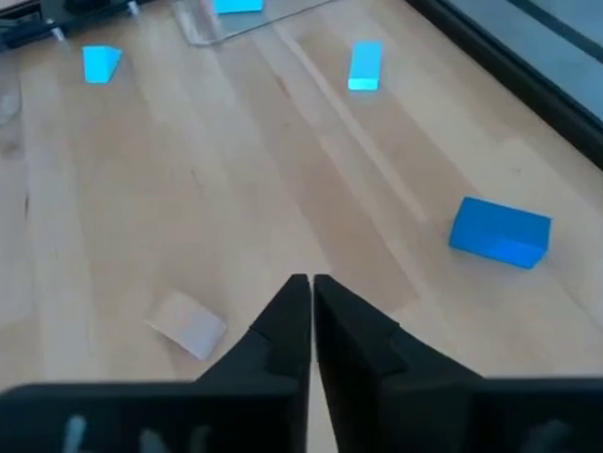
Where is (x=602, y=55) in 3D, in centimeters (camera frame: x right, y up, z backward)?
(117.0, 66.4, -164.1)

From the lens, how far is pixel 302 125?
0.416 metres

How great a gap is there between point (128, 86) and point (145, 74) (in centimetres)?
2.5

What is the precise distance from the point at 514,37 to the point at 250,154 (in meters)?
1.784

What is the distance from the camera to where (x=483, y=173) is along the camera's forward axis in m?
0.368

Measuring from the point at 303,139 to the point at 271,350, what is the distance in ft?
1.172

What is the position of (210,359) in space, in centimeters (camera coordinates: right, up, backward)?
(-6.8, -9.9, -30.1)

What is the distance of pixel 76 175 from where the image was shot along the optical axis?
0.407 meters

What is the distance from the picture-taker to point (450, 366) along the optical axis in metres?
0.063

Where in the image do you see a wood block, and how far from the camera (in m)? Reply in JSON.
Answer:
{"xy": [189, 322], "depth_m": 0.291}

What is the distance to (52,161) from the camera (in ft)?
1.376

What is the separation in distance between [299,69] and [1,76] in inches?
15.47

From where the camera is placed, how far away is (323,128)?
0.411m

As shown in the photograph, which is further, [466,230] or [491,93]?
[491,93]

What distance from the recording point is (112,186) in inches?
15.56

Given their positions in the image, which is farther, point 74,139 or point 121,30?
point 121,30

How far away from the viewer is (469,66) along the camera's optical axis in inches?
17.37

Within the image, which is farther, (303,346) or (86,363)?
(86,363)

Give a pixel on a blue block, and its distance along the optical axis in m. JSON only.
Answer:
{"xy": [499, 233], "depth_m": 0.304}
